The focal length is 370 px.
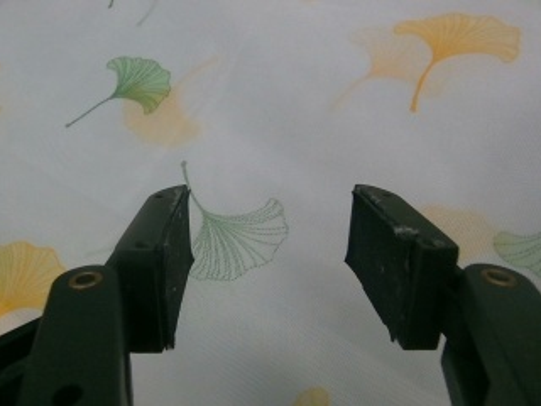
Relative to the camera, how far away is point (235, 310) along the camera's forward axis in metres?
0.141

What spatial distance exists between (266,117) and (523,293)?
135mm

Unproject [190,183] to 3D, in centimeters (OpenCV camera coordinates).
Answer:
(-3.7, -0.9, 16.8)

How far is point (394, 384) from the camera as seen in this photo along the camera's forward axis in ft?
0.405

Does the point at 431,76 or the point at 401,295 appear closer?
the point at 401,295

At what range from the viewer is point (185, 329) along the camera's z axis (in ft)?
0.460

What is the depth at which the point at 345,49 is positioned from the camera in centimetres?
19.2

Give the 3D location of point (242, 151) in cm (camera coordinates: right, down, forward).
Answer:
(-1.3, -2.4, 17.3)

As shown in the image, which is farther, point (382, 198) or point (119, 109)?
point (119, 109)

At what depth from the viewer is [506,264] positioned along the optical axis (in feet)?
0.443

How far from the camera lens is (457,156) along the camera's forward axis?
0.157 meters

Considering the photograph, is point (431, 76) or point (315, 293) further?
point (431, 76)

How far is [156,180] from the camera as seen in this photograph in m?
0.170

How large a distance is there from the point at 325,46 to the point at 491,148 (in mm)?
94

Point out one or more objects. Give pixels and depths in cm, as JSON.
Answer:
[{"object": "printed cloth", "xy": [273, 127], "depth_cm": 17.7}]

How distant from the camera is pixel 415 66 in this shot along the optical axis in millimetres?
181

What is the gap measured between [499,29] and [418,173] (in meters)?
0.091

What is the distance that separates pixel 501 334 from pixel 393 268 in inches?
1.00
